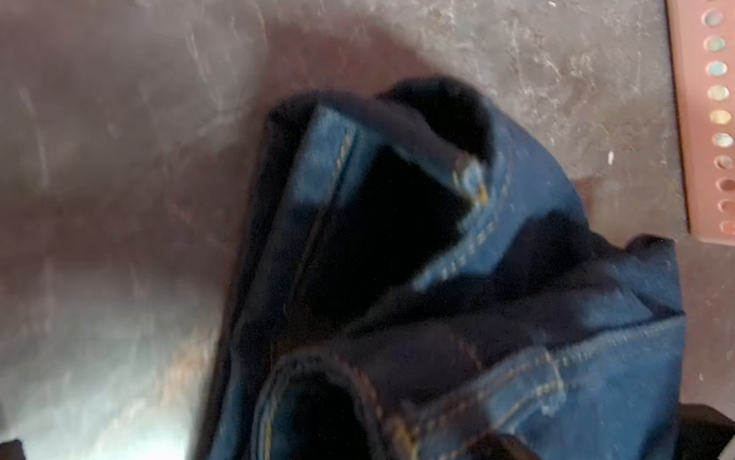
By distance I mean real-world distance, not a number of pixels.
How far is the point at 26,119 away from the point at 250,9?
0.07m

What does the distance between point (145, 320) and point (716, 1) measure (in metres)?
0.37

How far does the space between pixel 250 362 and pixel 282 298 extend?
0.063 feet

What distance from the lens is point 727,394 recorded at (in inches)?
19.89

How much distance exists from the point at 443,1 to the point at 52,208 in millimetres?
162

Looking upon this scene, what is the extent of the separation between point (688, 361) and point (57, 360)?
1.486 ft

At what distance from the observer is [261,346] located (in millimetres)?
131

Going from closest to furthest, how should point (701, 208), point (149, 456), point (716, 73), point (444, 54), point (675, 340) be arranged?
point (149, 456)
point (444, 54)
point (675, 340)
point (716, 73)
point (701, 208)

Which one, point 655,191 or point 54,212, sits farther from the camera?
point 655,191

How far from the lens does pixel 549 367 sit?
138 mm

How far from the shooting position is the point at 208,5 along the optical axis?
0.394 ft

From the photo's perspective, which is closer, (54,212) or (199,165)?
(54,212)

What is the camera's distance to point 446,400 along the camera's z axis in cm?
10.9

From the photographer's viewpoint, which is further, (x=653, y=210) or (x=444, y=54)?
(x=653, y=210)

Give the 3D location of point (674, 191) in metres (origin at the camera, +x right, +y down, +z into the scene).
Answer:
(0.206, -0.027, 0.382)

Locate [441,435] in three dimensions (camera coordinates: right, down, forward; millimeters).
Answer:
(14, 39, 104)

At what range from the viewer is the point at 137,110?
0.355 ft

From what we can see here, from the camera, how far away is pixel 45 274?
0.10m

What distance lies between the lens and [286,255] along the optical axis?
0.423 ft

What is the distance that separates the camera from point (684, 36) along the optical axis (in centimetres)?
34.8

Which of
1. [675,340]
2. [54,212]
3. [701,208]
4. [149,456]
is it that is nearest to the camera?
[54,212]

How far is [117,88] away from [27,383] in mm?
70

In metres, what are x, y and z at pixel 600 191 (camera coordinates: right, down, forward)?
(0.127, -0.022, 0.302)
